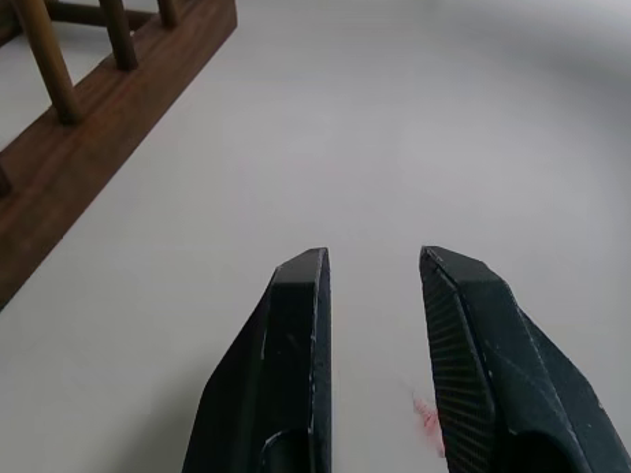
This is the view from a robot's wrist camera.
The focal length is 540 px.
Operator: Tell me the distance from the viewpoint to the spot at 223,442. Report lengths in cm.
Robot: Roughly 6.2 centimeters
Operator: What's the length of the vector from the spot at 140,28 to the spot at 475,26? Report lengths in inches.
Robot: Roughly 6.5 inches
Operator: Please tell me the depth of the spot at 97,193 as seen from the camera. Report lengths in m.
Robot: Roughly 0.185 meters
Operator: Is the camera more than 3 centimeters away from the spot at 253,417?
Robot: Yes
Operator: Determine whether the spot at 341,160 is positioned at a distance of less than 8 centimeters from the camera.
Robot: No
